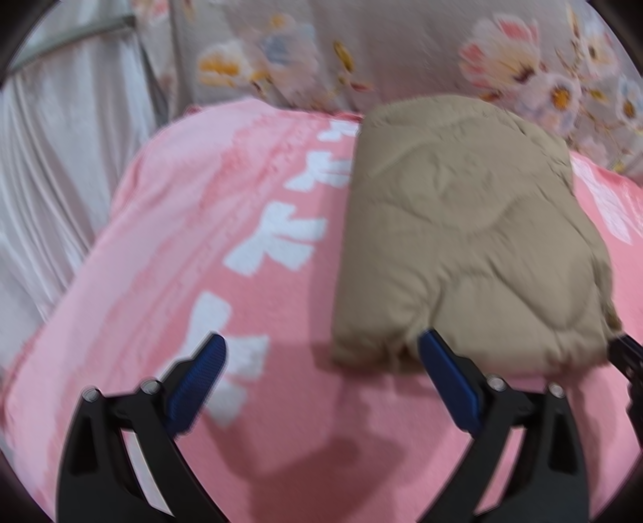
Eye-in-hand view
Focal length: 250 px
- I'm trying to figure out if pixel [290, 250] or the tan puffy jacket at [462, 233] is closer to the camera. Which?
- the tan puffy jacket at [462, 233]
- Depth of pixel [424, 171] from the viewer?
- 15.6 centimeters
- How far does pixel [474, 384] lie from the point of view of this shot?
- 6.4 centimeters
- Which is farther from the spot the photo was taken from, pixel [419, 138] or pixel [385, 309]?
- pixel [419, 138]
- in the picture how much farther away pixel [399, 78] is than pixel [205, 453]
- 24.1 centimeters
